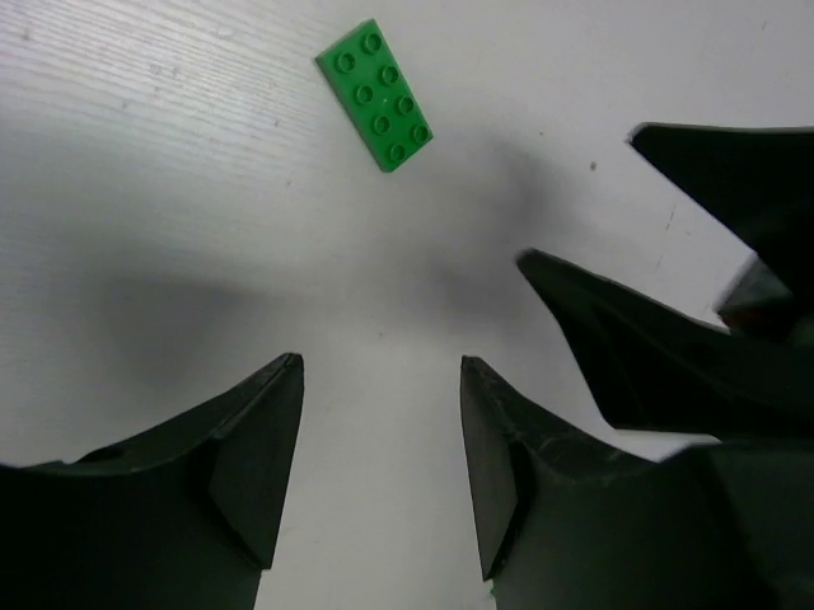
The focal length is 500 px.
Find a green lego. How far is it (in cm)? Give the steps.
Position in the image: (360, 69)
Endpoints: (344, 38), (411, 154)
Span in pixels = sqrt((411 - 344)^2 + (154 - 38)^2) = 134 px
Actual span: about 6.2 cm
Distance = focal length * actual span / span in pixels = 500 * 6.2 / 134 = 23.1 cm
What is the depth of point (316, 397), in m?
0.287
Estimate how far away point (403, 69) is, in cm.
24.9
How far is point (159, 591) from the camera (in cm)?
6.8
